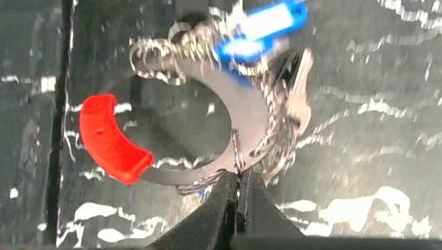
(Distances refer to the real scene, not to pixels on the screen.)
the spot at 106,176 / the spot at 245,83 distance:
0.110 meters
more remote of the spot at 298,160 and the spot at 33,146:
the spot at 33,146
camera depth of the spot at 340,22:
0.248 meters
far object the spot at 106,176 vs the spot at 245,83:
the spot at 106,176
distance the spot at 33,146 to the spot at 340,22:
0.216 meters
